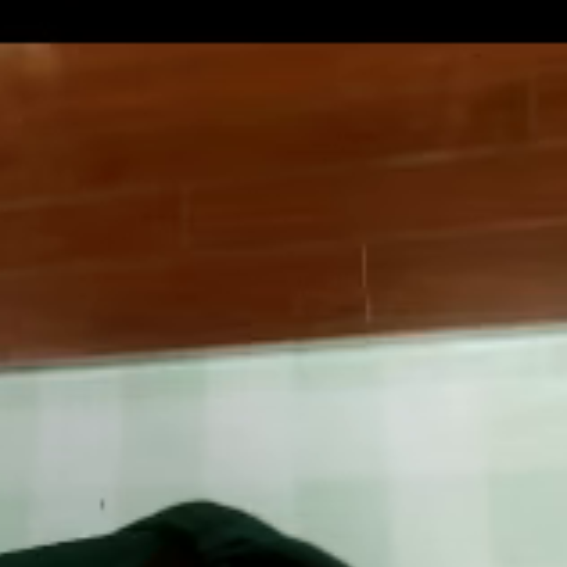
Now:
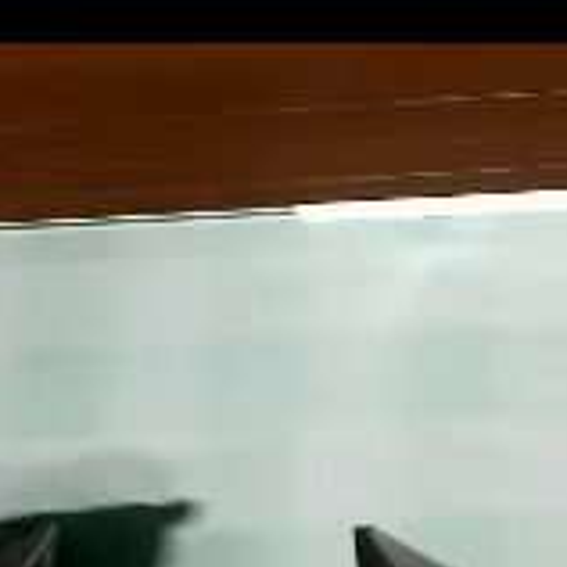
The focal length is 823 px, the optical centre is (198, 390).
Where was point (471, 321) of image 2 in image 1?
out of view
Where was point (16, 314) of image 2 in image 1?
[299, 431]
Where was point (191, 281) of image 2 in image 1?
[477, 397]
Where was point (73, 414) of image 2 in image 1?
[365, 536]
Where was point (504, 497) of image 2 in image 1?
out of view
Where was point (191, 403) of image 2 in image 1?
[488, 527]
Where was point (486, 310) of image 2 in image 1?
out of view
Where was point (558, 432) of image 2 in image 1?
out of view
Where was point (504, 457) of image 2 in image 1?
out of view
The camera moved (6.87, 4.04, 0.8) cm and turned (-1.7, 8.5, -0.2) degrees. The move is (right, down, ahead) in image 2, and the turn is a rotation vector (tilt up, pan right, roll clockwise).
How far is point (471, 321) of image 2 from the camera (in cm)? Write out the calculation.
Same point in image 1: out of view, so can't triangulate
Estimated depth ≈ 34.8 cm
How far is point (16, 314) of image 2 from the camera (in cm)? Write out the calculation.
Same point in image 1: (299, 431)
Lens distortion: small
Without the rotation = (299, 431) rotated by (1.7, -8.5, 0.2) degrees = (176, 406)
Parallax in x = 176 - 16 = 160 px
Pixels from centre = 176 - 198 = -22 px
Depth = (focal length × move right - pixels from centre × move ahead) / parallax = (823 × 6.87 - (-22) × 0.8) / 160 = (5654.01 - (-17.6)) / 160 = 5671.61 / 160 = 35.4 cm
